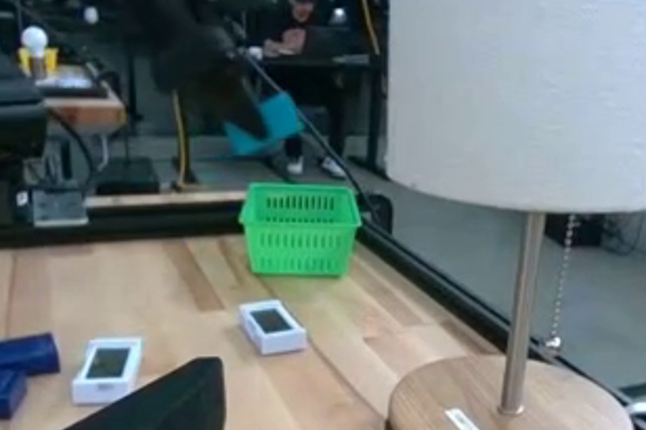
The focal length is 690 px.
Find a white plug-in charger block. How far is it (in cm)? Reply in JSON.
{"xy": [273, 330], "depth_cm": 51.6}
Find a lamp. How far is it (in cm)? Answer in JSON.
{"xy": [561, 17], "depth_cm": 25.4}
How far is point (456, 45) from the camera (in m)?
0.27
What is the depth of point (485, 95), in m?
0.27
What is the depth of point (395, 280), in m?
0.67
